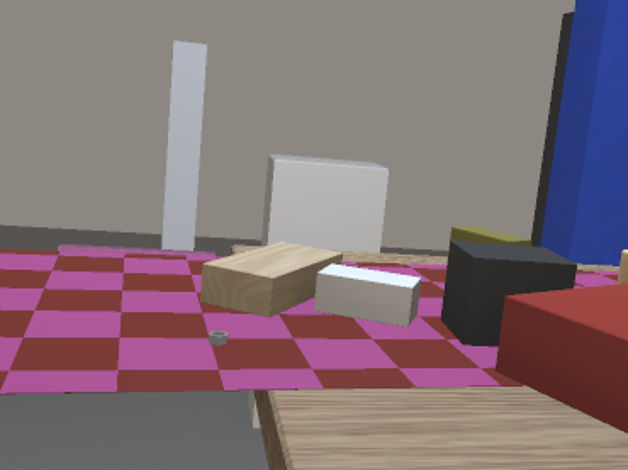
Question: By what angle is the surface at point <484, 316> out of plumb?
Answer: Roughly 0°.

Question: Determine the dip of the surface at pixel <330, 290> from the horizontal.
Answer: Roughly 90°.

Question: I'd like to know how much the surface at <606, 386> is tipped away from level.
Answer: Roughly 90°.

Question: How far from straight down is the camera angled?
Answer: Roughly 80°.

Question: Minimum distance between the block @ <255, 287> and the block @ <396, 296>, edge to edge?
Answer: Roughly 0.010 m.

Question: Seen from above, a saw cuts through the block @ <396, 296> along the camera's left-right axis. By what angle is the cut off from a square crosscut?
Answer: Roughly 73°.

